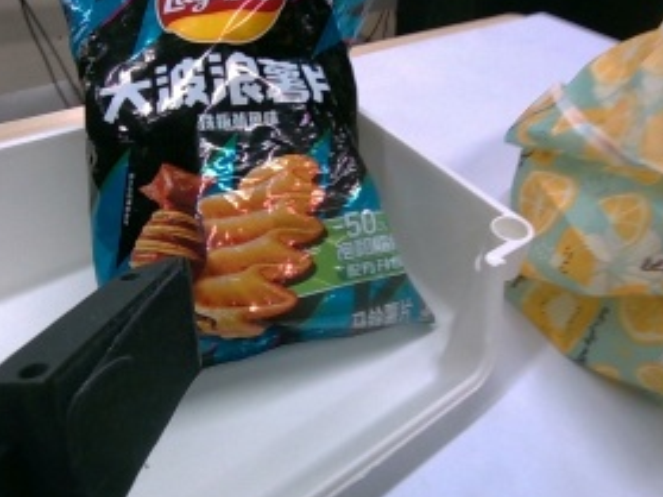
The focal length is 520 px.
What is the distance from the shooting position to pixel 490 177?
15.81 inches

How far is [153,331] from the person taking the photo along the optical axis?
7.7 cm

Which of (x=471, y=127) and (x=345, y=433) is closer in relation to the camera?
(x=345, y=433)

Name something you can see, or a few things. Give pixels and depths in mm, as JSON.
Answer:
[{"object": "bag", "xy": [238, 153], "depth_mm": 245}]

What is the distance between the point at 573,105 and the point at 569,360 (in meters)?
0.141

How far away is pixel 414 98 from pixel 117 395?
1.517 feet

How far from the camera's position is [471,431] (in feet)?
0.803

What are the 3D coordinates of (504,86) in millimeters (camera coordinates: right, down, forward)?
(179, -167, 515)

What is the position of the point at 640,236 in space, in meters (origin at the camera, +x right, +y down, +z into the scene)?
(0.135, -0.005, 0.212)

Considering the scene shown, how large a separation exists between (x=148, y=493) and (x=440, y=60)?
493mm

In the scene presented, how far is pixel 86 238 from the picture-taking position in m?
0.310

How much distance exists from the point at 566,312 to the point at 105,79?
9.94 inches

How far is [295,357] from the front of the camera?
0.899 feet

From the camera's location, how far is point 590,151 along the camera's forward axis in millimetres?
246

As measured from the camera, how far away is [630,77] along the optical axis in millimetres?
248

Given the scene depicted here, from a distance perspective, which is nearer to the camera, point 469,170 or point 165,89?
point 165,89

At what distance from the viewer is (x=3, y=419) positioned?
0.196 ft
